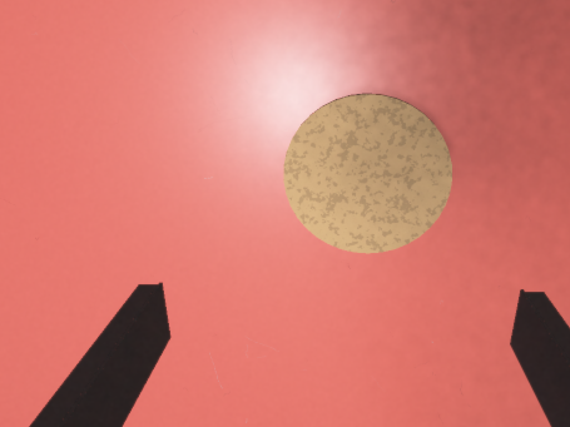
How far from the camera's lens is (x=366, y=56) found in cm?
22.5

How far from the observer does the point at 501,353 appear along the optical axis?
29.1cm

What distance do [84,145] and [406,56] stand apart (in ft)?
0.68

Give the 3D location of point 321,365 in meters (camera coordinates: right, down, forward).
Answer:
(0.029, 0.110, 0.322)

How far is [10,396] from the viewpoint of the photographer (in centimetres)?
38.7

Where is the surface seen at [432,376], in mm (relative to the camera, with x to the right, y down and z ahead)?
(109, 118, 309)

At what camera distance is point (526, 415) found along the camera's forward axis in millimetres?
309

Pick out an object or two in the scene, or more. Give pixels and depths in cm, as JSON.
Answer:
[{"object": "coaster", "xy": [367, 173], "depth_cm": 24.9}]

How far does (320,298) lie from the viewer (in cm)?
29.8

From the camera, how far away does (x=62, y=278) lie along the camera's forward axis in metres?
0.33

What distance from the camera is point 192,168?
274 mm

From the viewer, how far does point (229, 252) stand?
29.5 cm
